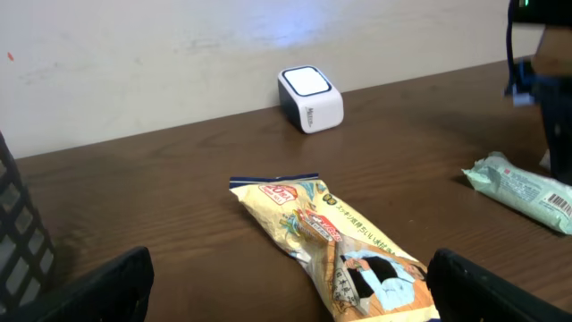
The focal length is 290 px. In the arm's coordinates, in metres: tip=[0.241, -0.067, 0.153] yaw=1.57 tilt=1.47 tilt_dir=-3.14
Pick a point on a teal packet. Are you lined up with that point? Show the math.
Teal packet: at (531, 192)
Where the gripper would land if lowered straight down: below the image
Offset right in the image ≈ 0.252 m
Offset up in the image ≈ 0.179 m
Image right, in the arm's axes = (cos(yaw), sin(yaw)) = (cos(1.57), sin(1.57)) = (0.001, 1.000)
Image up, in the arm's axes = (-sin(yaw), cos(yaw)) = (-1.000, 0.001)
Move = offset right * image right + offset up * image up = 0.252 * (0.001, 1.000) + 0.179 * (-1.000, 0.001) = (-0.179, 0.252) m
Goal = tip + move = (0.241, -0.067) + (-0.179, 0.252) = (0.062, 0.185) m
Length of the move = sqrt((-0.179)^2 + 0.252^2) = 0.309 m
Lined up (within 0.02 m)? 0.309 >= 0.02, so no
